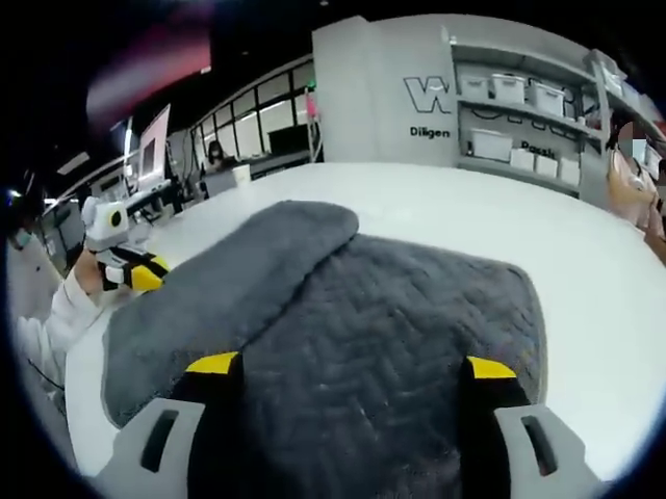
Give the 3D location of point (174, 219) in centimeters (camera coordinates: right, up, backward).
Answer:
(-54.8, 12.7, -54.5)

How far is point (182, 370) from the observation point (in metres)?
0.123

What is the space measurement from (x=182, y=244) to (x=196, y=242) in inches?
1.59

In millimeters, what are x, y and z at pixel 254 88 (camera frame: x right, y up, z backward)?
(-1915, 3622, -3339)

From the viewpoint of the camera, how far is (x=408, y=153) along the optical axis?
7.601ft

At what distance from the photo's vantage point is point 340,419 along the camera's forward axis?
0.099 metres

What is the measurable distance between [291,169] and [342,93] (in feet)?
6.596

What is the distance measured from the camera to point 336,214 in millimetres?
268

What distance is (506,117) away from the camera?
4.850 ft

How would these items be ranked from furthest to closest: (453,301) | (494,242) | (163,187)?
(163,187) → (494,242) → (453,301)

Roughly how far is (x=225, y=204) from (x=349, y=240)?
0.492 metres

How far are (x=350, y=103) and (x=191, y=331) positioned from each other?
112.84 inches

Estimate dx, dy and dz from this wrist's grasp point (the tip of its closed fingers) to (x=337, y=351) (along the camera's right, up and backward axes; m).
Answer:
(-0.016, -0.007, -0.012)

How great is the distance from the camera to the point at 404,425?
0.091 metres

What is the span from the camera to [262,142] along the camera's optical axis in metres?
3.998

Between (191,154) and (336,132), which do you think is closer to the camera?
(336,132)

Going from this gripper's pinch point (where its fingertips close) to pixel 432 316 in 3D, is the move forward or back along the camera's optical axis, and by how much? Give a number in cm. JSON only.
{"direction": "forward", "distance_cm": 2.7}

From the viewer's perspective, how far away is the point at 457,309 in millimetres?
157

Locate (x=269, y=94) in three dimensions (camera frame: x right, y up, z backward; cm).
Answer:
(-150.8, 329.7, -328.7)

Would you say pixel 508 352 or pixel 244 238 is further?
pixel 244 238

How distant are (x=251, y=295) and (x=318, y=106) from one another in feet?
9.701

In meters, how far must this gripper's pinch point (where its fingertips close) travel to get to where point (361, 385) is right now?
0.023

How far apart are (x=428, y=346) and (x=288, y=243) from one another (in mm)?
173

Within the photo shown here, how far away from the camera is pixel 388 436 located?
3.43 inches

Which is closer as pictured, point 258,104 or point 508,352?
point 508,352

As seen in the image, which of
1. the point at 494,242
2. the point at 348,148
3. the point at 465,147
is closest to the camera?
the point at 494,242

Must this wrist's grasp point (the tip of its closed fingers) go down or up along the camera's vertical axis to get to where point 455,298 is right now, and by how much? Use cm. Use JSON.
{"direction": "up", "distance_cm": 2.2}
